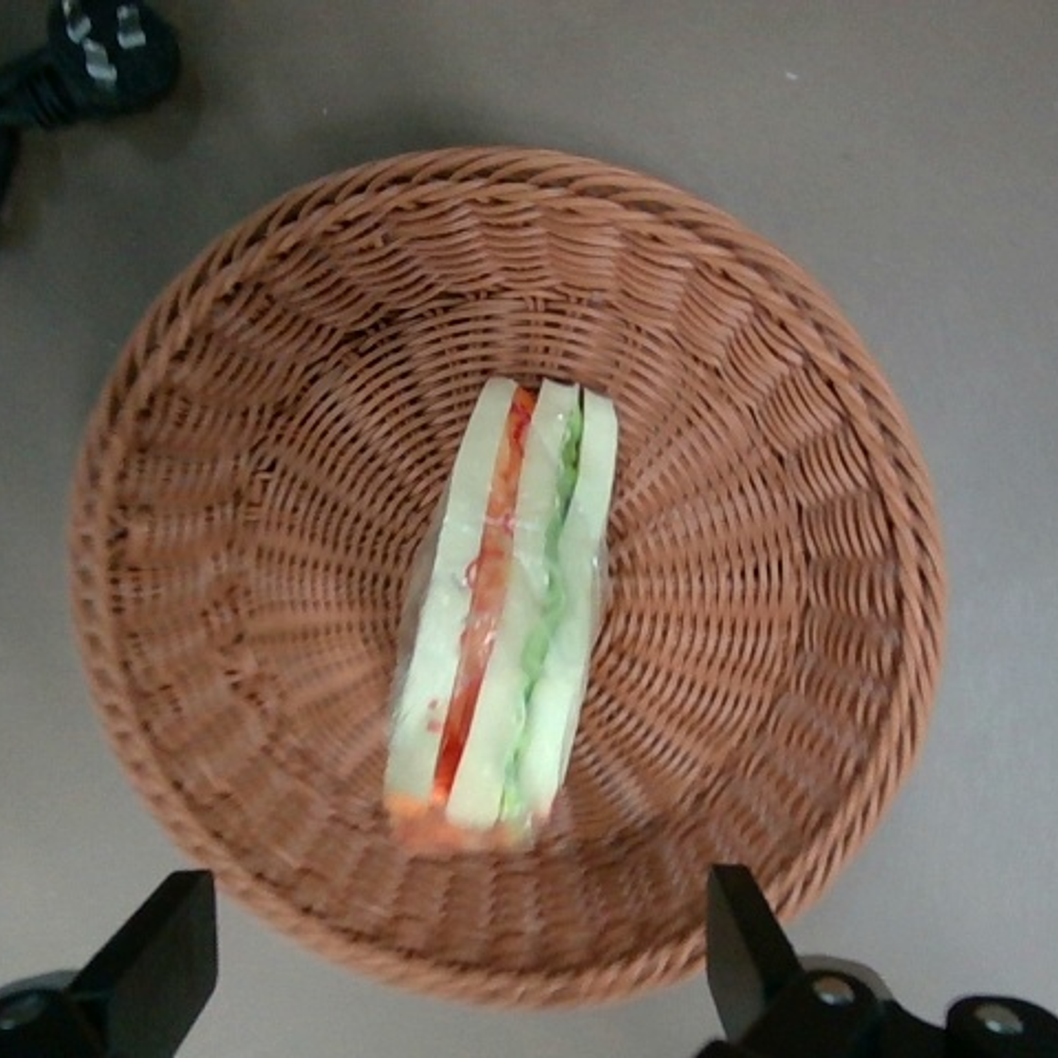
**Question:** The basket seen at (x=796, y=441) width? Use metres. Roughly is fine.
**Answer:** ~0.29 metres

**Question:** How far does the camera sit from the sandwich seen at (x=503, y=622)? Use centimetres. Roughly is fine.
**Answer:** ~26 centimetres

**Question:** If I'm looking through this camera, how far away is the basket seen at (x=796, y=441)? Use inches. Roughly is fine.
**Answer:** ~11 inches

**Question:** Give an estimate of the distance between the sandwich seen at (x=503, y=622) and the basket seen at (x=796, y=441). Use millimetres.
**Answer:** ~114 millimetres

